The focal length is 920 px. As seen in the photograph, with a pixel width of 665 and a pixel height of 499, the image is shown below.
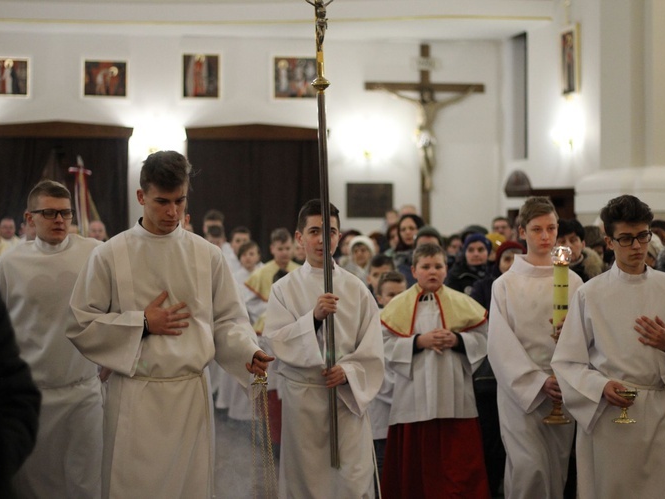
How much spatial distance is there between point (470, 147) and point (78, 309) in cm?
1456

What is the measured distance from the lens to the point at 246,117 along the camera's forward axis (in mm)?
17796

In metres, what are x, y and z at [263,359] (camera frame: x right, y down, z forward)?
(-0.33, 0.53, 4.44)

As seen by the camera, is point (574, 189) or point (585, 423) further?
point (574, 189)

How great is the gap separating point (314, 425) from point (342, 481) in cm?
35

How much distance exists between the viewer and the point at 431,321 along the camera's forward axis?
6017mm

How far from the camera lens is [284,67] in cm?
1786

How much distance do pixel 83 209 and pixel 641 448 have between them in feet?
32.6

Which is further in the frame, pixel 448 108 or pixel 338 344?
pixel 448 108

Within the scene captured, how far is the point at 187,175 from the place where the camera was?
4.45 m

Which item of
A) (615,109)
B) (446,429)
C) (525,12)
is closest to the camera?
(446,429)

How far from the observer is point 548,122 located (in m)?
15.9

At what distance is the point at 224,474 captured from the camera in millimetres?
7320

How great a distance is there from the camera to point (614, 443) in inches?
187

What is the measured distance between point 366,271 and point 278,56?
31.5 ft

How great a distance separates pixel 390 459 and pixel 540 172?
11122 mm

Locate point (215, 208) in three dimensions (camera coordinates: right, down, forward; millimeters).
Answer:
(-2262, -793, 17791)

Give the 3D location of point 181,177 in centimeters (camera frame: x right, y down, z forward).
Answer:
(-72, -35, 442)

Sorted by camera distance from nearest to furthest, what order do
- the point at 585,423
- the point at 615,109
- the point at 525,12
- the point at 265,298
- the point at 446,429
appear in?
the point at 585,423 < the point at 446,429 < the point at 265,298 < the point at 615,109 < the point at 525,12

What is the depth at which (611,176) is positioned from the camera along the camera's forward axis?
12.7 metres

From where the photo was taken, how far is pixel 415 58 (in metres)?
18.1

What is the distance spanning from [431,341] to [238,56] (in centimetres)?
1297

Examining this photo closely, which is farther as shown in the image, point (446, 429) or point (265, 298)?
point (265, 298)
